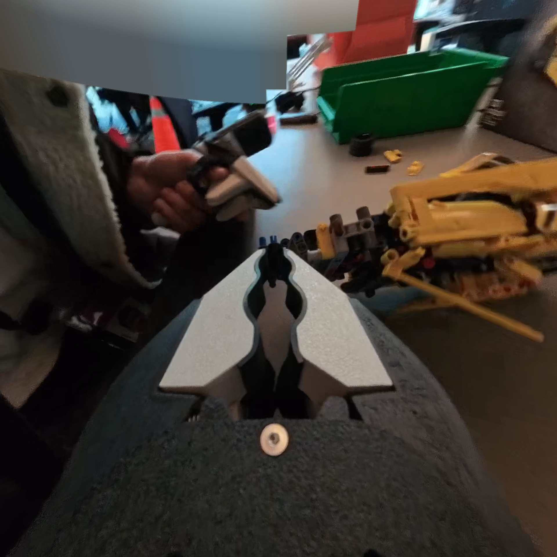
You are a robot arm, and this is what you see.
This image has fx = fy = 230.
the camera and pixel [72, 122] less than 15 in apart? yep
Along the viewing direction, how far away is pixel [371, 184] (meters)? about 0.381 m
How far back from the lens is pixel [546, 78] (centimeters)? about 36.0 cm
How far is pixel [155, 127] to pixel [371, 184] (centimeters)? about 222.9 cm
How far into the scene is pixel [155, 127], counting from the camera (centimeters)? about 193.1 cm
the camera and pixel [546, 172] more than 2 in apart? yep
